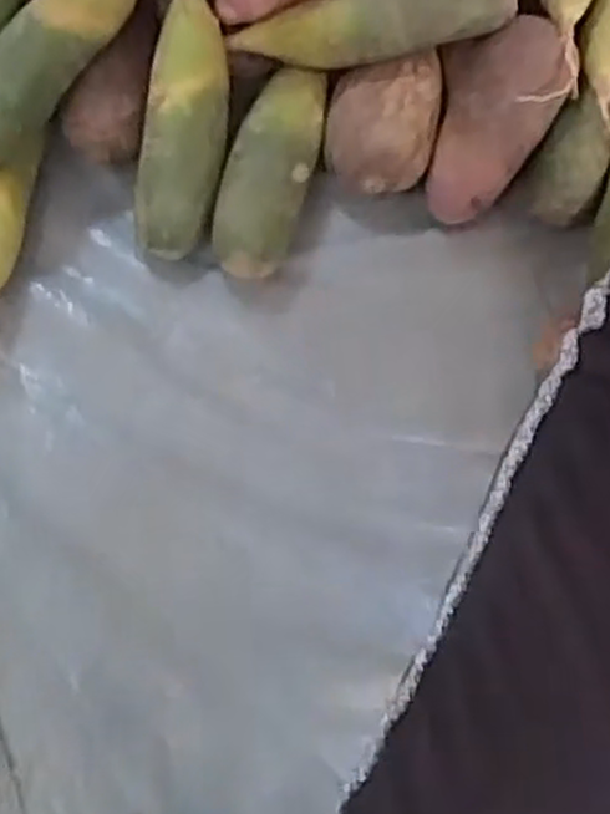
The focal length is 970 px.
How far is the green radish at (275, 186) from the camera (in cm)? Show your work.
Opposite edges: (301, 69), (236, 277)
True size ≈ 15.8 cm
Size in pixels = √((301 − 236)² + (277 − 69)²) = 218 px
Distance from the camera = focal length × true size ÷ size in pixels = 970 × 15.8 ÷ 218 = 70.3 cm
